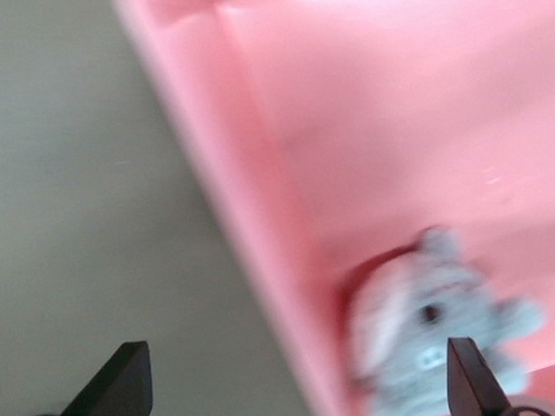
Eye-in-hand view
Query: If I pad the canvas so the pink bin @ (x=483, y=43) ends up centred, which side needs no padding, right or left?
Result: left
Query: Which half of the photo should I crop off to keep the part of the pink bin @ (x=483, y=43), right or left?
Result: left
